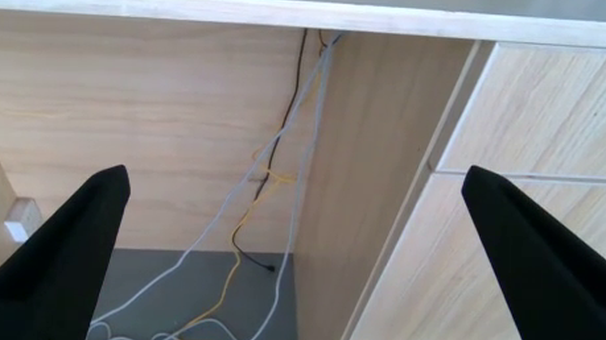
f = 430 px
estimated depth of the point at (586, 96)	14.3 in.
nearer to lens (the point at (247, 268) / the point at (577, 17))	The point at (577, 17).
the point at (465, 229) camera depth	18.6 in.
